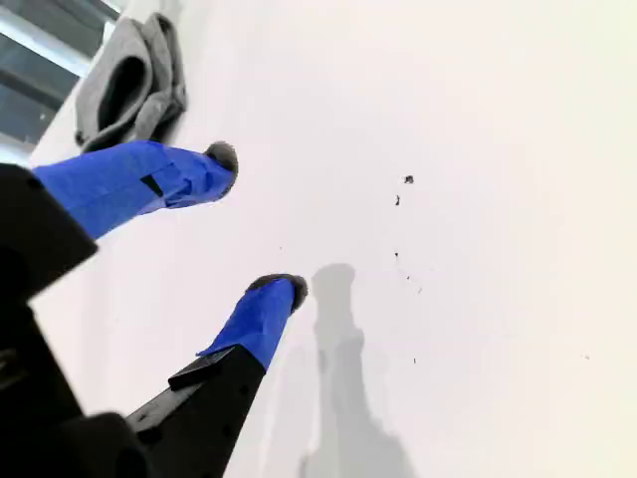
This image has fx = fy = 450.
Query: Is the spot at x=300, y=34 more in the foreground than the spot at x=371, y=213? Return a boolean.
Result: false
Query: Is the spot at x=621, y=131 more in the foreground than the spot at x=77, y=46? Return a boolean.
Result: true
Query: Is the spot at x=197, y=212 more in the foreground than the spot at x=388, y=456? Return a boolean.
Result: false
Query: distance from camera to the spot at x=288, y=145? Reply in plain English.
Result: That's 9.1 in.
Query: How far is it from the spot at x=371, y=213 over to the spot at x=300, y=34? Reply in plain English.
Result: Close to 6.0 in.
Query: How far would I have to move to get from the spot at x=288, y=145 to the spot at x=388, y=456 in a straight line? Reply in plain English.
Result: Approximately 6.1 in.
